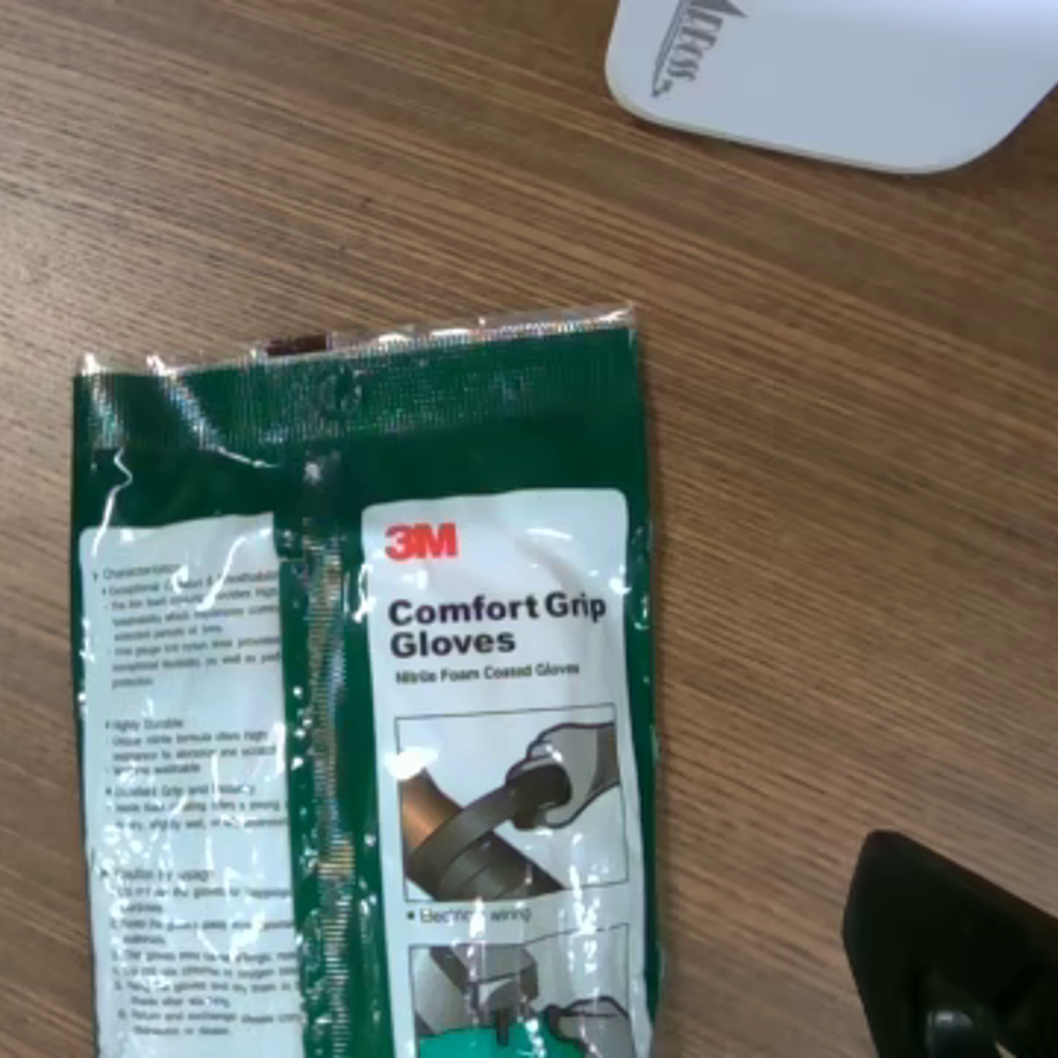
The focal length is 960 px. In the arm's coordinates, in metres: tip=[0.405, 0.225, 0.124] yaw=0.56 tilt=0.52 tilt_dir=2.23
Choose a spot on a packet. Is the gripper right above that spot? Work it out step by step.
Packet: at (368, 733)
Where the gripper would land: (416, 733)
Error right in the picture ~ -0.010 m
Error up in the picture ~ -0.001 m
Picture right, in the arm's axes = (cos(yaw), sin(yaw)) = (cos(0.56), sin(0.56)) = (0.847, 0.531)
Picture up, in the arm's axes = (-sin(yaw), cos(yaw)) = (-0.531, 0.847)
Move = error right * picture right + error up * picture up = -0.010 * (0.847, 0.531) + (-0.001) * (-0.531, 0.847) = (-0.008, -0.006) m
New position = tip + move = (0.405, 0.225) + (-0.008, -0.006) = (0.397, 0.219) m
Distance to move = sqrt((-0.008)**2 + (-0.006)**2) = 0.010 m
Lined up (within 0.02 m)? 0.010 < 0.02, so yes
